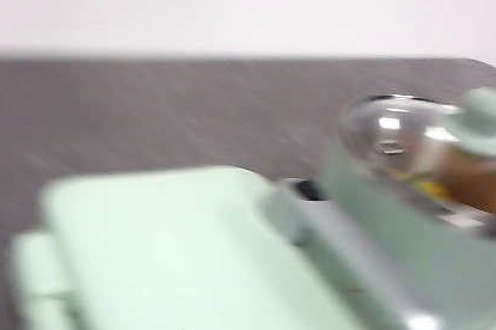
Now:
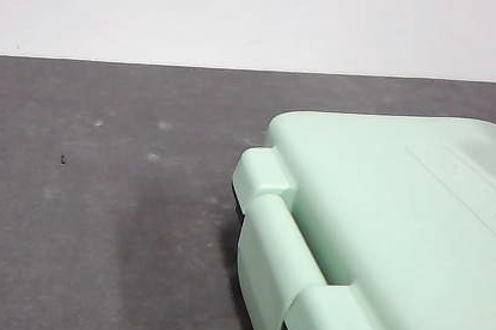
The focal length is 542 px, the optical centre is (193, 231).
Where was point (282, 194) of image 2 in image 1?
[58, 296]
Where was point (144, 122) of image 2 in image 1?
out of view
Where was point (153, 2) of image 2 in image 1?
out of view
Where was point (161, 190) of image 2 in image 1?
out of view
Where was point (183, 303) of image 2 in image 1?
out of view
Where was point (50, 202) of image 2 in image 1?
out of view
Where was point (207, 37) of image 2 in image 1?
out of view
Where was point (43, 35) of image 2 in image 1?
out of view
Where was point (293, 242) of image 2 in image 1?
out of view
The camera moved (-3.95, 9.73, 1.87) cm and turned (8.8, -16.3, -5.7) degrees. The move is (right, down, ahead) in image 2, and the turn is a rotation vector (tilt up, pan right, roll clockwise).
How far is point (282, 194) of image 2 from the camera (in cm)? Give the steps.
Match in image 1: (58, 296)
Lens distortion: small
Corrected for the turn = (58, 296) rotated by (-8.8, 16.3, 5.7) degrees = (203, 373)
Parallax in y = 373 - 194 = 179 px
Pixels from centre = 373 - 231 = 142 px
Depth = (focal length * move down - pixels from centre * move ahead) / parallax = (542 * 9.73 - 142 * 1.87) / 179 = (5273.66 - 265.54) / 179 = 5008.12 / 179 = 28.0 cm
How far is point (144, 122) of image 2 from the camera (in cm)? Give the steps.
Match in image 1: out of view, so can't triangulate
Estimated depth ~ 53.0 cm
